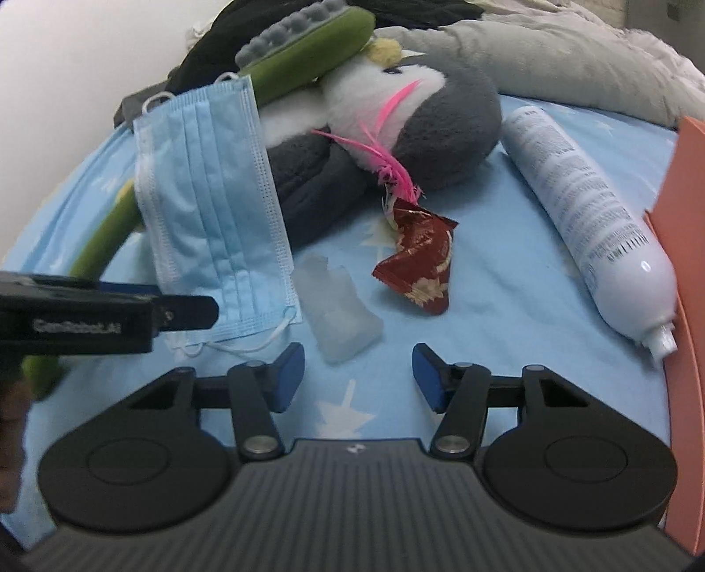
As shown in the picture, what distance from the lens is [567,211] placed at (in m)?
0.183

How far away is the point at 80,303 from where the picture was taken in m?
0.083

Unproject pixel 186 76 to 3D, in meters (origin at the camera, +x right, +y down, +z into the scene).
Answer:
(-0.254, -0.289, 0.371)

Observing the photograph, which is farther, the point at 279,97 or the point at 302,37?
the point at 279,97

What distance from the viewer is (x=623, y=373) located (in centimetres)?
13.5

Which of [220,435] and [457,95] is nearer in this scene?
[220,435]

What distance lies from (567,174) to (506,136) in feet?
0.287

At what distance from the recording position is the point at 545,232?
21.1cm

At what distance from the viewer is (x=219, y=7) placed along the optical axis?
1.264 metres

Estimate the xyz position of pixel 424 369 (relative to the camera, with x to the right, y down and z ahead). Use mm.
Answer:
(24, 36, 116)

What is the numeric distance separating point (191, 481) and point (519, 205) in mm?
260

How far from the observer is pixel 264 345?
0.186 m

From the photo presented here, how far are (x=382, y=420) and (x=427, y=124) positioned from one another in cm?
17.5

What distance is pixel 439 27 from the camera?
14.13 inches

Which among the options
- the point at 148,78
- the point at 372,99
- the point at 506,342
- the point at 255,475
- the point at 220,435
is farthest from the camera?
the point at 148,78

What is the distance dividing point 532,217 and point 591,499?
0.736 ft

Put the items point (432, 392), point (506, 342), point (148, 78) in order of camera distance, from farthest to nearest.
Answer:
point (148, 78) → point (506, 342) → point (432, 392)

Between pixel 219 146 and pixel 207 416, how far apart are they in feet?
0.518

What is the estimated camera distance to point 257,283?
20.9 cm

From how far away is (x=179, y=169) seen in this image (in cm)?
17.7

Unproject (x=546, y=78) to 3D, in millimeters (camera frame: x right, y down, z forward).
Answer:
(245, -253, 318)

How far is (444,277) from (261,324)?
11.4 centimetres
